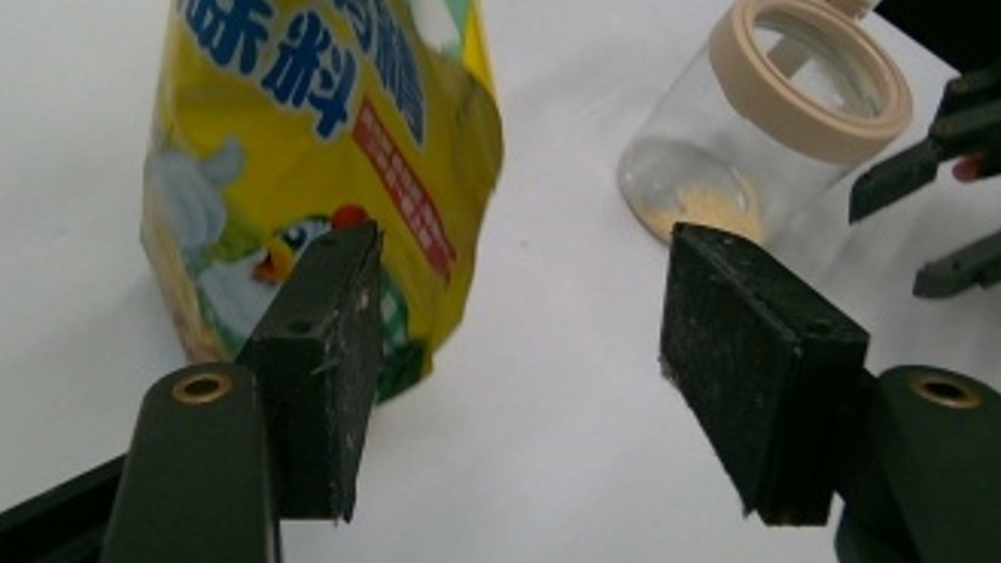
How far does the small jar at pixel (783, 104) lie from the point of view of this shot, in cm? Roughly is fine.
23 centimeters
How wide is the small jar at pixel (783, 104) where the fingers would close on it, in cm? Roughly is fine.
7 centimeters
